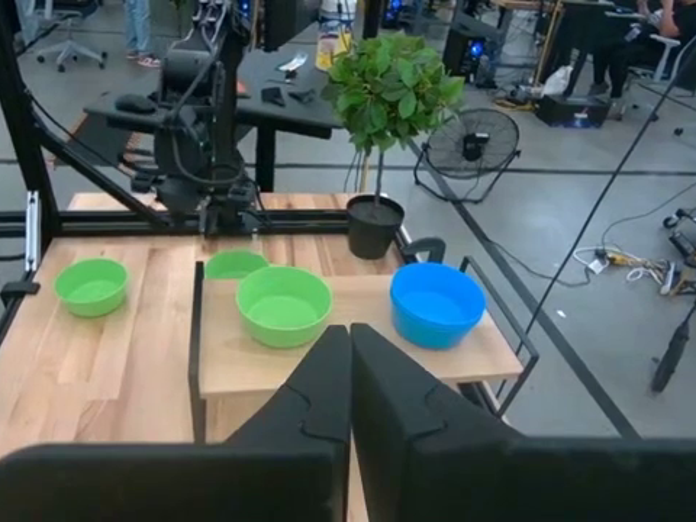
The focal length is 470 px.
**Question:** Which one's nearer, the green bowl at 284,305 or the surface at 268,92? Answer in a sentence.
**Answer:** Between the surface at 268,92 and the green bowl at 284,305, the nearer to the camera turns out to be the green bowl at 284,305.

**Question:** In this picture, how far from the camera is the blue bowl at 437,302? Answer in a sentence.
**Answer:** The estimated depth of the blue bowl at 437,302 from the camera is 2.1 feet.

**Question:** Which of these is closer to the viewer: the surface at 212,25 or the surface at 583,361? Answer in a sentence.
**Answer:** The nearer to the camera, of the surface at 212,25 and the surface at 583,361, is the surface at 212,25.

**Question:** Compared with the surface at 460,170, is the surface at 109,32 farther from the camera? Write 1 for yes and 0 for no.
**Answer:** 1

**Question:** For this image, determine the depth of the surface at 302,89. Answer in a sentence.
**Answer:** The surface at 302,89 appears at a camera distance of 4.5 feet.

